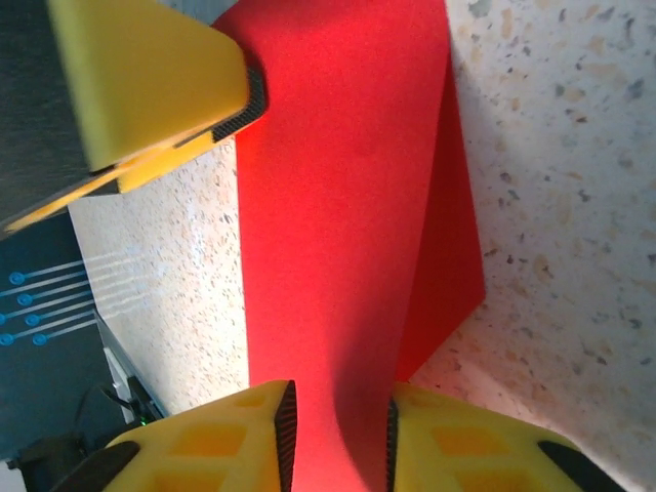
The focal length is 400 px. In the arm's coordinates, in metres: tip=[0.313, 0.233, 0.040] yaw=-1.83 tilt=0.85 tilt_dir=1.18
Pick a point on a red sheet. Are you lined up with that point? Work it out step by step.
Red sheet: pixel (335, 161)
Where the gripper would land, going straight down: (414, 349)
Gap right in the image: about -0.031 m
Gap up in the image: about 0.049 m
Image right, in the arm's axes = (cos(yaw), sin(yaw)) = (cos(-1.83), sin(-1.83)) = (-0.256, -0.967)
Image up, in the arm's axes = (-sin(yaw), cos(yaw)) = (0.967, -0.256)
Move = gap right * image right + gap up * image up = -0.031 * (-0.256, -0.967) + 0.049 * (0.967, -0.256) = (0.055, 0.017) m
New position = tip + move = (0.313, 0.233) + (0.055, 0.017) = (0.368, 0.250) m
Length of the move = sqrt(0.055^2 + 0.017^2) = 0.058 m
Lined up (within 0.02 m)? 0.058 >= 0.02, so no
